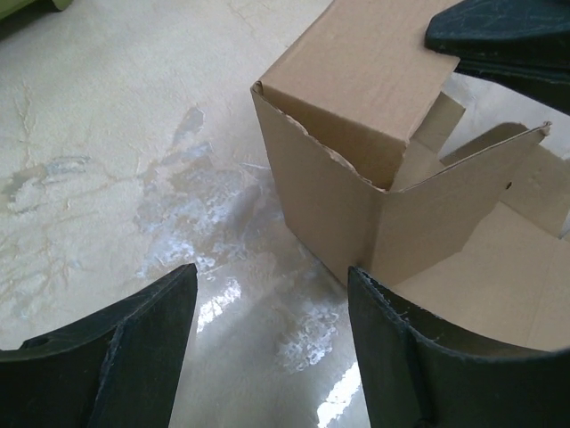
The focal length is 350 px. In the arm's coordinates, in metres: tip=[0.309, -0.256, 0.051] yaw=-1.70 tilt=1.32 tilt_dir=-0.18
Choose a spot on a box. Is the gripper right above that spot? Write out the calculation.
Box: pixel (357, 116)
Going straight down, the gripper lands at: (260, 298)
Offset right in the picture ≈ 0.019 m
Offset up in the picture ≈ 0.034 m
Picture right, in the arm's axes = (cos(yaw), sin(yaw)) = (cos(-1.70), sin(-1.70)) = (-0.129, -0.992)
Picture up, in the arm's axes = (-sin(yaw), cos(yaw)) = (0.992, -0.129)
Move = offset right × picture right + offset up × picture up = 0.019 × (-0.129, -0.992) + 0.034 × (0.992, -0.129) = (0.031, -0.023) m
New position = tip + move = (0.309, -0.256) + (0.031, -0.023) = (0.340, -0.279) m
Length of the move = √(0.031² + (-0.023)²) = 0.039 m
Lined up (within 0.02 m)? 0.039 ≥ 0.02, so no
